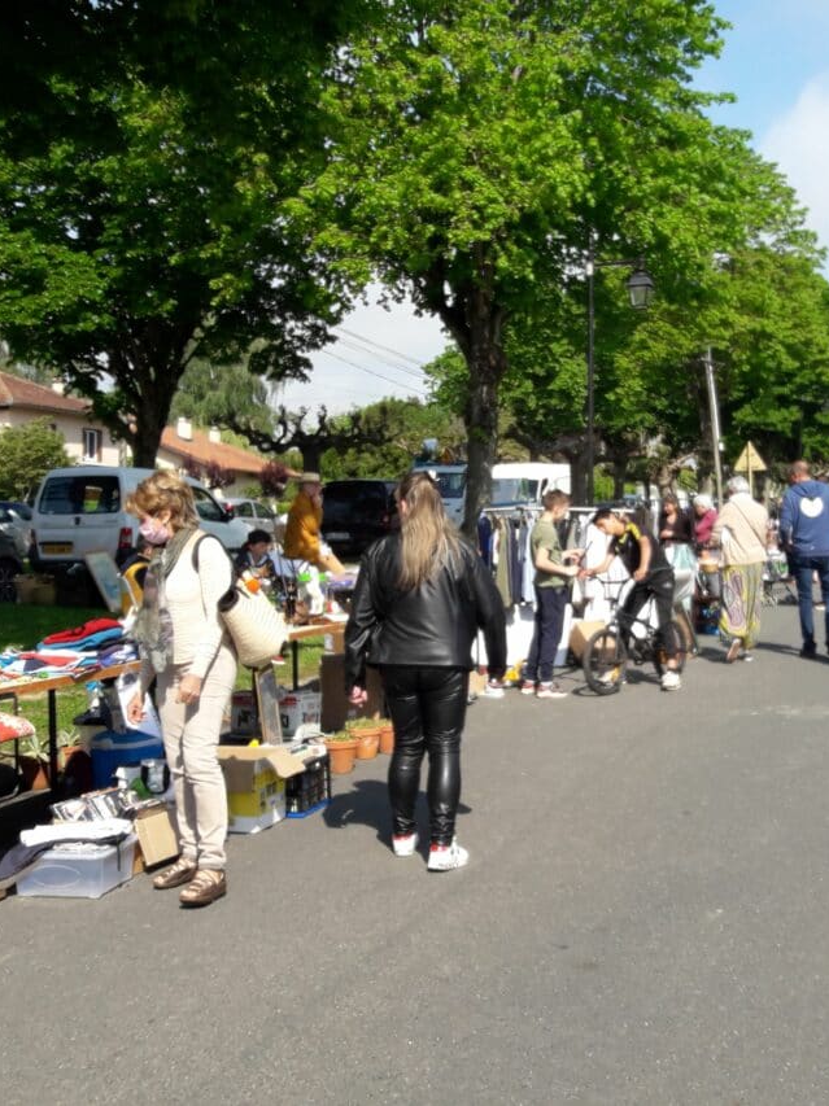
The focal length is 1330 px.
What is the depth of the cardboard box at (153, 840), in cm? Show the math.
Edges: (150, 803), (161, 866)
Actual size ≈ 31.1 cm
Size in pixels = √((161 − 150)² + (866 − 803)²) = 64 px
Depth = focal length × actual size ÷ size in pixels = 1330 × 31.1 ÷ 64 = 646.3 cm
